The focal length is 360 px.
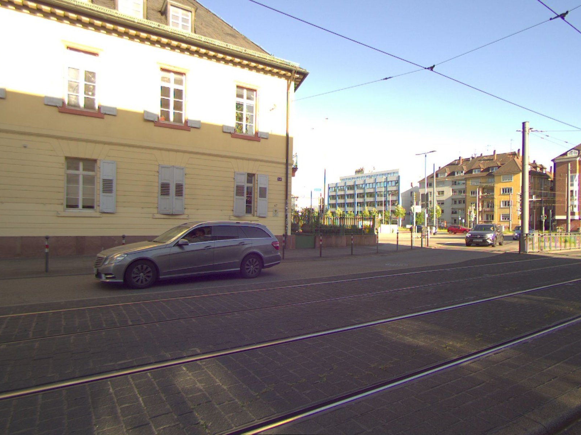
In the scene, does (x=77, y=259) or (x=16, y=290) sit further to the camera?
(x=77, y=259)

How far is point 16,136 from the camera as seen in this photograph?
12.6 metres

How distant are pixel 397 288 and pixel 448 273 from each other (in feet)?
10.3

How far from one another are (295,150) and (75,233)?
40.3 ft

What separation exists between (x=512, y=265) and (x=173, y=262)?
10719 mm

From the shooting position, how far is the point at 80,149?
13679 mm

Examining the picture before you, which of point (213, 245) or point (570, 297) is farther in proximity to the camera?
point (213, 245)

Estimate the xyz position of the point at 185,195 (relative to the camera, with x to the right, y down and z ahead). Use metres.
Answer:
(-4.70, -0.96, 15.85)

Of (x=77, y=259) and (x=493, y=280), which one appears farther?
(x=77, y=259)

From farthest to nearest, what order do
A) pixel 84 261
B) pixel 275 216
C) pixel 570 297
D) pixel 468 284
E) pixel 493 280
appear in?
pixel 275 216, pixel 84 261, pixel 493 280, pixel 468 284, pixel 570 297

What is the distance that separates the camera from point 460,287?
7.79 meters

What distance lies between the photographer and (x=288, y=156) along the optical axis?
18693 millimetres

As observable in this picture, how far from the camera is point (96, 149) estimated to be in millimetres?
13935

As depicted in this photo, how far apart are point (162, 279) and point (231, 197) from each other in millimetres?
9094

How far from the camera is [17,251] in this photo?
12622mm

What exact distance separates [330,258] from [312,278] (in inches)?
237

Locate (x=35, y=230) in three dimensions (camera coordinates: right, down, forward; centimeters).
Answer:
(-936, 46, 1292)

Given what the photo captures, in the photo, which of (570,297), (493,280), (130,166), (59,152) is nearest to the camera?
(570,297)

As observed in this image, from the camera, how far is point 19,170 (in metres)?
12.7

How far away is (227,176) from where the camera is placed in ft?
55.4

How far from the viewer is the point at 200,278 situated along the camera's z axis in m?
9.11

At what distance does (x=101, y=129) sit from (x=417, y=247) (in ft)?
54.9

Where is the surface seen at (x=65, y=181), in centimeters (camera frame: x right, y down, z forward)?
(-893, -137, 1399)
